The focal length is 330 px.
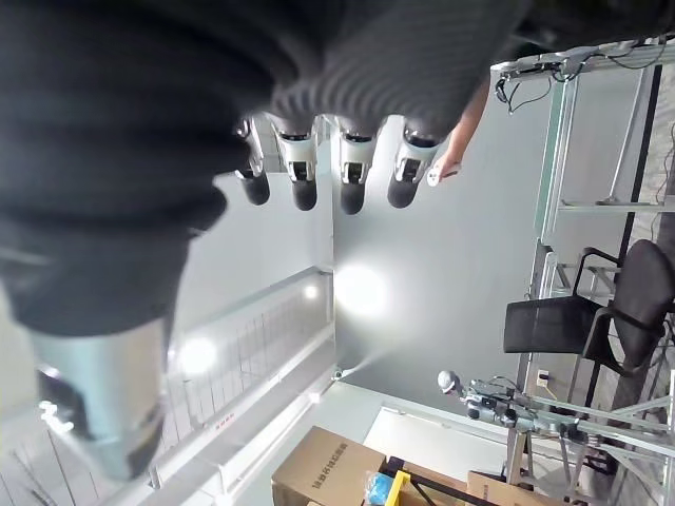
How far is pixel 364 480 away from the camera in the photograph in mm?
1850

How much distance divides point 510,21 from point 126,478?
168mm

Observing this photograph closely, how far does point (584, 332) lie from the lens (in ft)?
5.023

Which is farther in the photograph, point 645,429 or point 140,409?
point 645,429

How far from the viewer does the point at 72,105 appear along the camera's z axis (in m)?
0.047

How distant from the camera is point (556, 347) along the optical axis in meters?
1.588

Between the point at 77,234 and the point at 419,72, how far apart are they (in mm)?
75

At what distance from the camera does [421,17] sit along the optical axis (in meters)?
0.064

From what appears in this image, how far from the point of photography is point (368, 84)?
0.076m

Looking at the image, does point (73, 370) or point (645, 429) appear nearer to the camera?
point (73, 370)

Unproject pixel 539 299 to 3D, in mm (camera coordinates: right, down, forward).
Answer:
(1130, 150, 1743)

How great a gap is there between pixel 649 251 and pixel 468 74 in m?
1.813

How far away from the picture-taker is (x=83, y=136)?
5.0cm

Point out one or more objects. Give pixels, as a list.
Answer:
- black chair (591, 316)

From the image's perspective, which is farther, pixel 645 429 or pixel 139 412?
pixel 645 429

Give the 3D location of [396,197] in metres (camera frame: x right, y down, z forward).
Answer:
(0.042, -0.041, 0.186)

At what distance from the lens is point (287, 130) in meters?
0.137

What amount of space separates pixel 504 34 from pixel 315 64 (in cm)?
4.0
